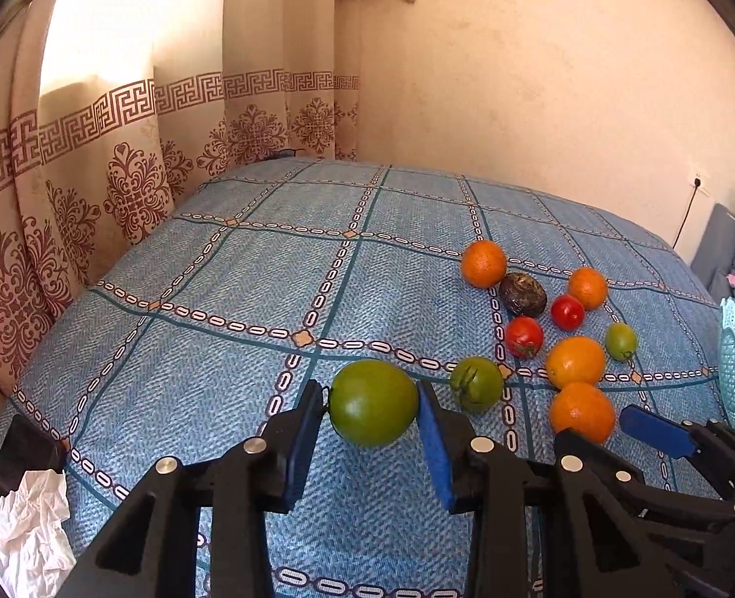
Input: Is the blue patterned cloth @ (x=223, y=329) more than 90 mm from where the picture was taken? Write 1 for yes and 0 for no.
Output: 1
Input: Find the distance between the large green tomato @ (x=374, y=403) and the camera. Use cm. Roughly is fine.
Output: That's 10 cm.
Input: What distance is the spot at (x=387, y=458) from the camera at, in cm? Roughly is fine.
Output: Its depth is about 13 cm.
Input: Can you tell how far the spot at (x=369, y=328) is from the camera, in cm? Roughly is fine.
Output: It's 19 cm away.
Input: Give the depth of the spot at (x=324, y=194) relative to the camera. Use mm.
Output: About 343 mm.
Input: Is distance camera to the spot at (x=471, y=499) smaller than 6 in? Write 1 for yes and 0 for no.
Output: 1
